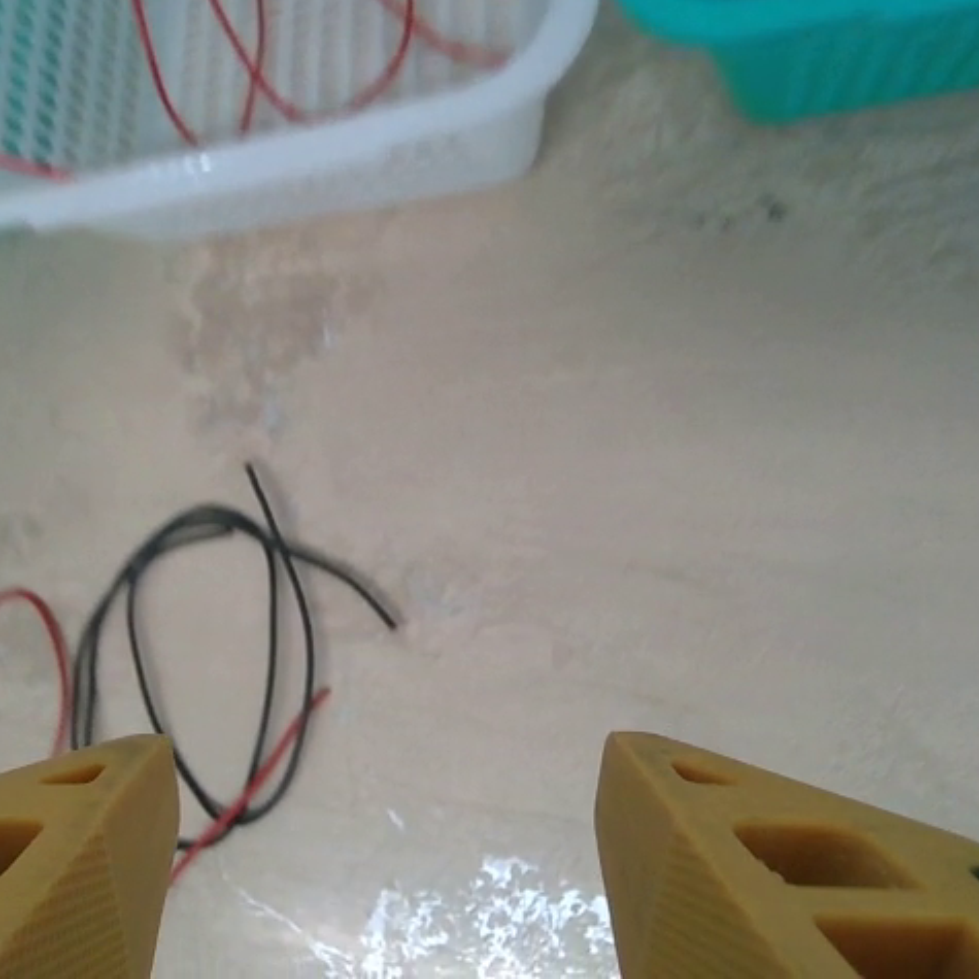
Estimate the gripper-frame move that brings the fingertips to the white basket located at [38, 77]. left: 158mm / up: 71mm / forward: 330mm
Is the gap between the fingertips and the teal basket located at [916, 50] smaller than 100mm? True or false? false
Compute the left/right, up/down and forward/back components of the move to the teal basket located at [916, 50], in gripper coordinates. right: 157mm / up: 79mm / forward: 208mm
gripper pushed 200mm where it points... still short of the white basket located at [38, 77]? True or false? true
